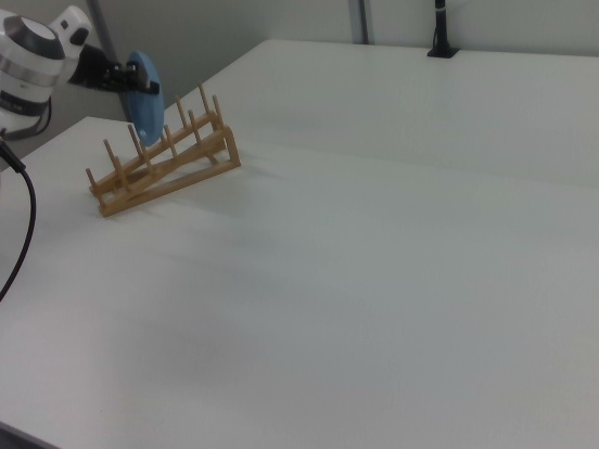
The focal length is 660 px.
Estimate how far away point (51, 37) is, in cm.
100.0
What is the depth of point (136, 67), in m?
1.176
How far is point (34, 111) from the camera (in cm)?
100.6
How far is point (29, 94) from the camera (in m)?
0.985
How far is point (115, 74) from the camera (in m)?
1.173
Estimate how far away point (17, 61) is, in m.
0.960
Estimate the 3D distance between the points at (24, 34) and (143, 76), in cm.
27.4
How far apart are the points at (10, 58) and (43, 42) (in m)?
0.052
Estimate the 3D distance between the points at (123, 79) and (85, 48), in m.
0.090
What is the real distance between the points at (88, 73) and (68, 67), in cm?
3.9
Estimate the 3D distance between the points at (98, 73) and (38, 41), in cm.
17.7
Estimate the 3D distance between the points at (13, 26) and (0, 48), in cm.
4.0
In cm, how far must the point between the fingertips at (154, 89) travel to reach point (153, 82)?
2.4
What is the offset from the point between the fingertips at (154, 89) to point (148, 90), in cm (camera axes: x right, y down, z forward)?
-0.5, 0.6, -2.5
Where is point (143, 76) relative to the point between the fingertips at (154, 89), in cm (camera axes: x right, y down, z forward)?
-0.3, -1.5, -5.9
